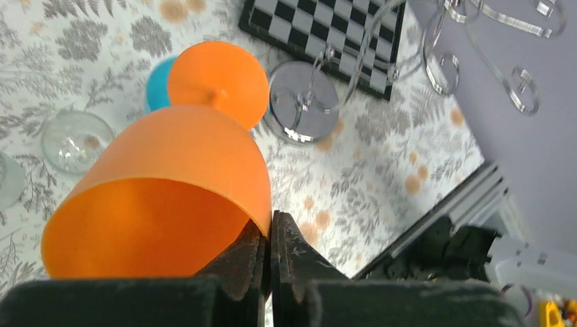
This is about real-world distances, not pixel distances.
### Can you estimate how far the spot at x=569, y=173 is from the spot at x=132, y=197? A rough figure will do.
Looks like 33 in.

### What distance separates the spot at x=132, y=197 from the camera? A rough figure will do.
6 in.

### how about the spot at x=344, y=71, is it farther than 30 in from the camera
Nope

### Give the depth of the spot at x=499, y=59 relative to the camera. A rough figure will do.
Depth: 28 in.

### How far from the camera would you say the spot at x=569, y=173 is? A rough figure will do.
Maybe 28 in.

